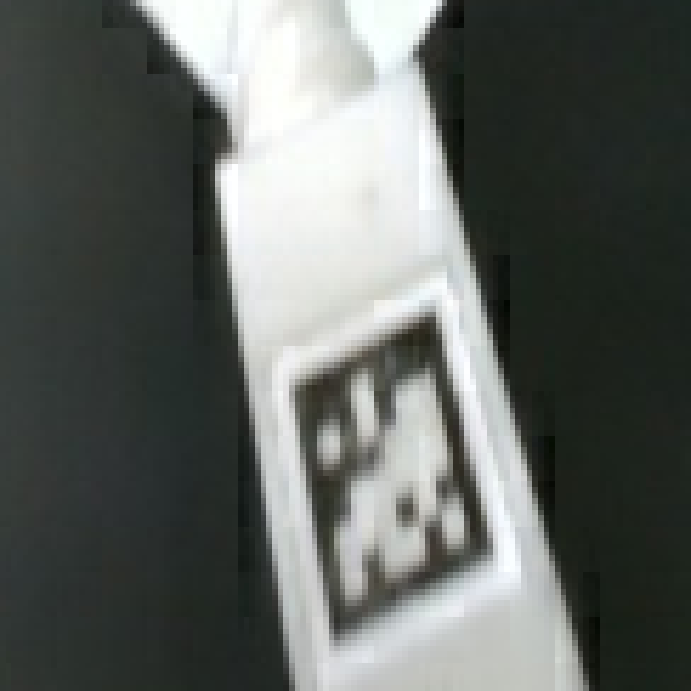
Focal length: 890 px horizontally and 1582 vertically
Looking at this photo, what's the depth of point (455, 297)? It's roughly 0.115 m from the lens.
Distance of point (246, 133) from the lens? The camera is 0.135 m from point (246, 133).
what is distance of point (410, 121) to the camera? The depth is 0.123 m.
